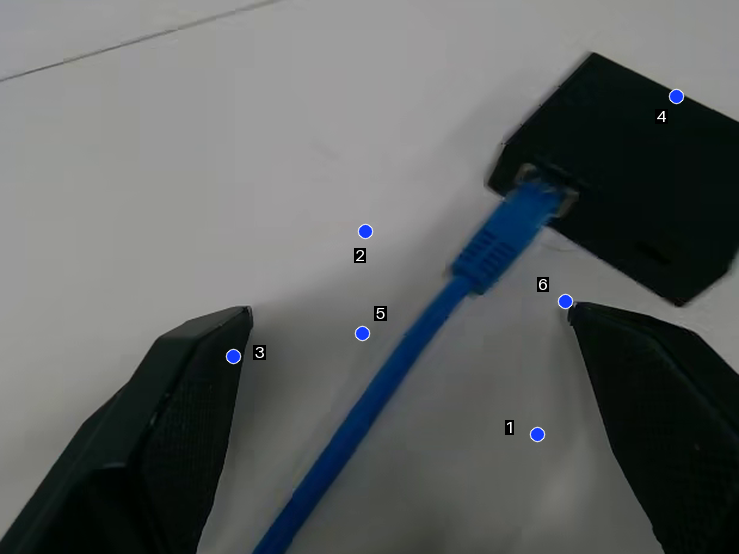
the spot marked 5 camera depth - 0.108 m
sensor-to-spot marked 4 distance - 0.117 m
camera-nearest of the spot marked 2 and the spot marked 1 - the spot marked 1
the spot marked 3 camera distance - 0.087 m
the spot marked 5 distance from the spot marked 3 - 0.032 m
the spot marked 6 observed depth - 0.115 m
